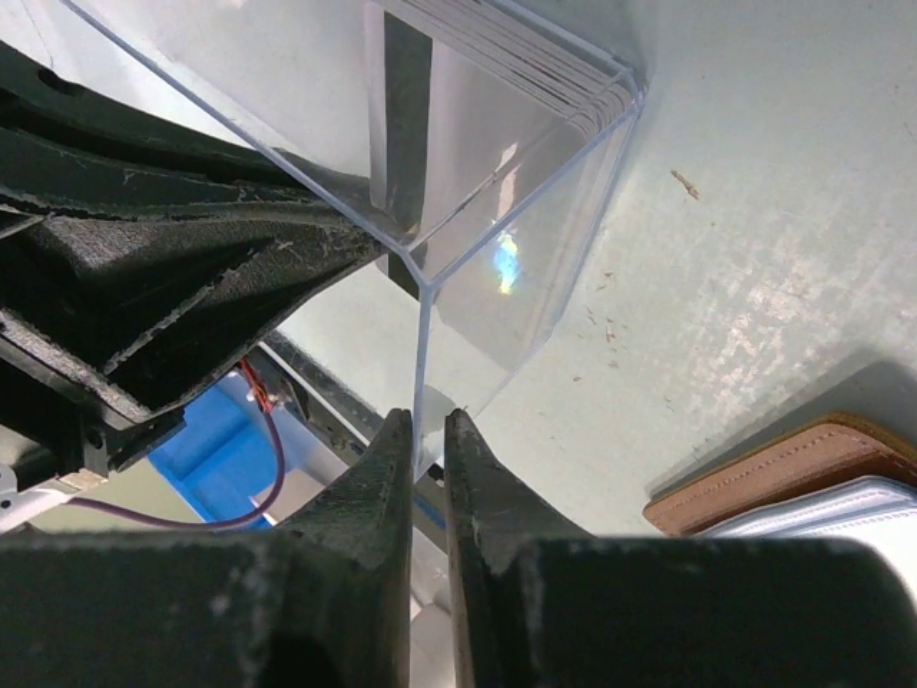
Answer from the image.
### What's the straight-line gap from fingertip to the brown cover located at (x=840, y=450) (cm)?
Approximately 8.9 centimetres

